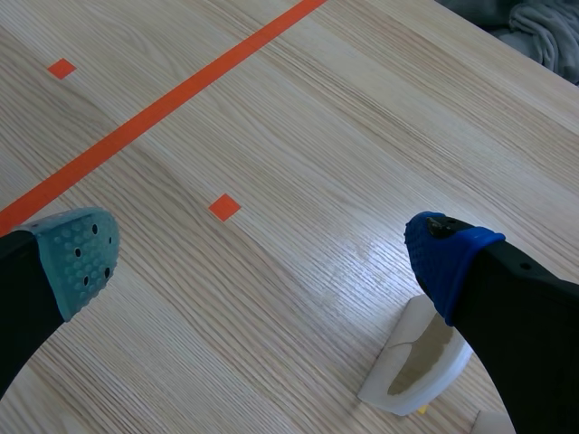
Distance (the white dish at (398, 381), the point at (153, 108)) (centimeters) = 31
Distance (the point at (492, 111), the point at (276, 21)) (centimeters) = 26
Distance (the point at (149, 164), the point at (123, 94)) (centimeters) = 8
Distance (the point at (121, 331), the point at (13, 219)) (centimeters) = 13
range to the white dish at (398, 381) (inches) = 9
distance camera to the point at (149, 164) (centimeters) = 31
